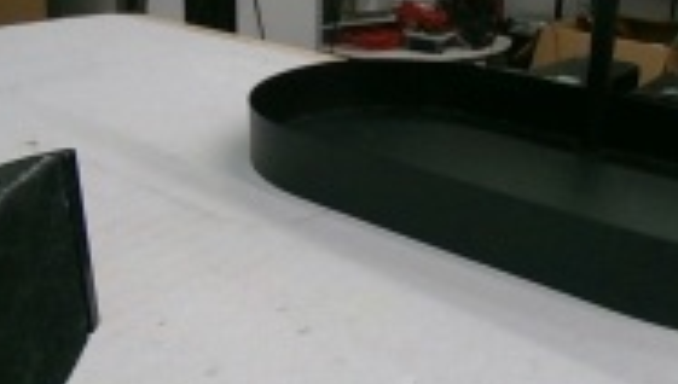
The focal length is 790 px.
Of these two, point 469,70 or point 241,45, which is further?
point 241,45

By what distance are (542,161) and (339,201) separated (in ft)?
0.389

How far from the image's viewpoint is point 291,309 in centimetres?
25.8

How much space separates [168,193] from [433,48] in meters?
2.809

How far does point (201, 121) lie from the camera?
445mm

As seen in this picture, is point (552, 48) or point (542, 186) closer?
point (542, 186)

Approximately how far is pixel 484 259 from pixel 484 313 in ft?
0.115

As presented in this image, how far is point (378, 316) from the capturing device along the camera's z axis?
0.254 meters

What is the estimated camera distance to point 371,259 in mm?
291

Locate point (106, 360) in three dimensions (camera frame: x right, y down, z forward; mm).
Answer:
(-66, 48, 231)

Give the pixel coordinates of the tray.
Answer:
(552,204)

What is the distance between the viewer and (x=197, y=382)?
221mm

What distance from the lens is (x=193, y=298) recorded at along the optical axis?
10.40 inches

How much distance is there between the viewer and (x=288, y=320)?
0.252m

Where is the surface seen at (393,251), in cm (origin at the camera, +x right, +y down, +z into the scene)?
(2.1, 2.2, 29.7)

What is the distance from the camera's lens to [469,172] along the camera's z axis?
1.235ft

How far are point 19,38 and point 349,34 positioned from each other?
244.1 cm
